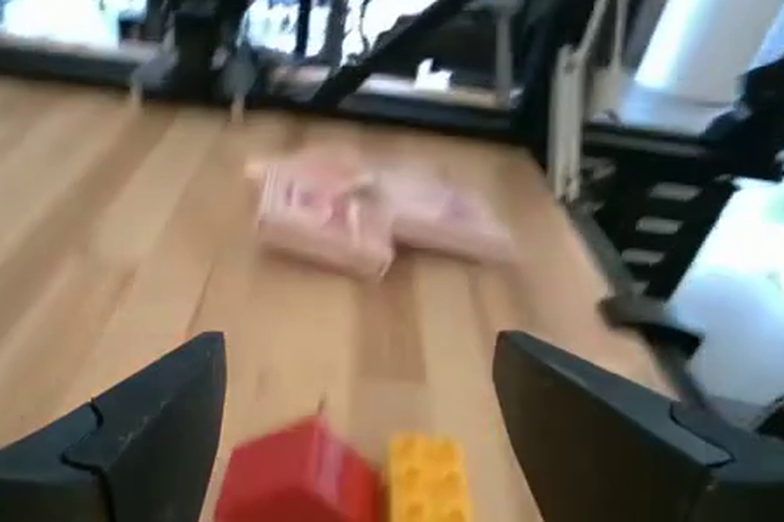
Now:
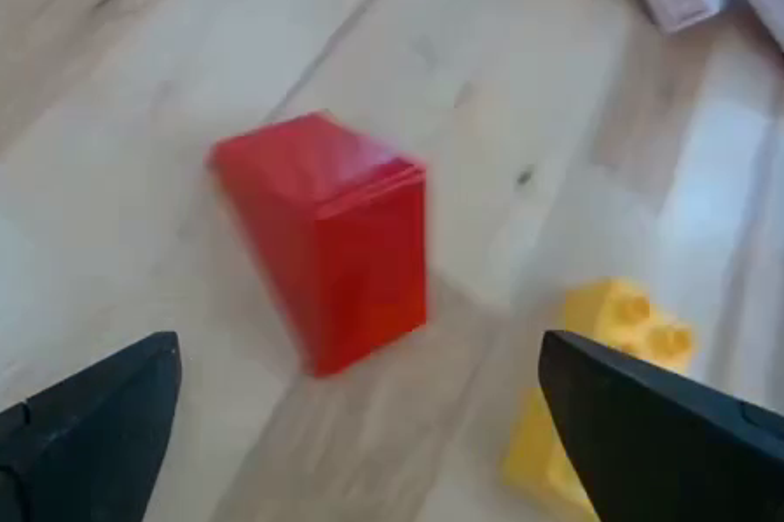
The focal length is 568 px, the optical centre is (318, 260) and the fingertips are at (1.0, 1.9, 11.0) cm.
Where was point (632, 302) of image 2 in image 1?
[437, 447]
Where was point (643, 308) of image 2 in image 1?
[447, 450]
